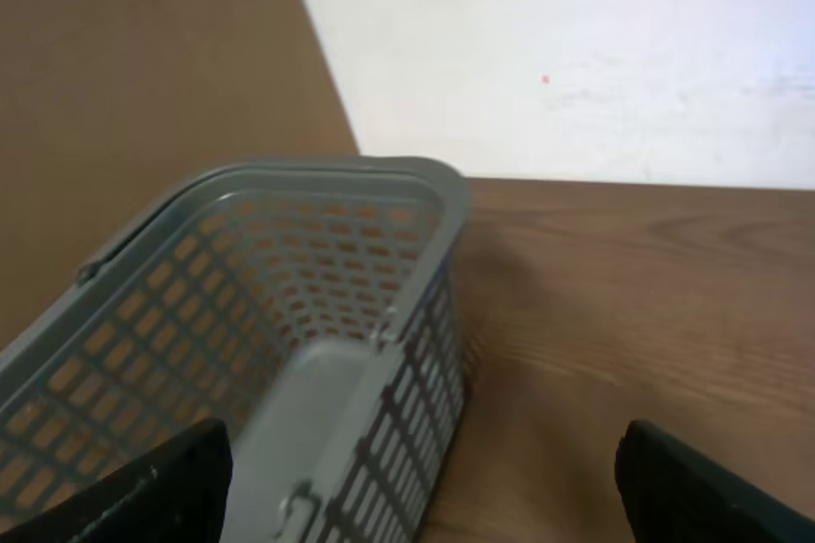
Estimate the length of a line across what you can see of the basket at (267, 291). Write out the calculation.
Real span ≈ 34.6 cm
Edge pixels: (5, 349), (461, 349)
Apparent span = 461 − 5 = 456 px
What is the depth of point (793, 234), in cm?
60.0
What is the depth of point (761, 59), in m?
0.565
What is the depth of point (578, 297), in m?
0.612
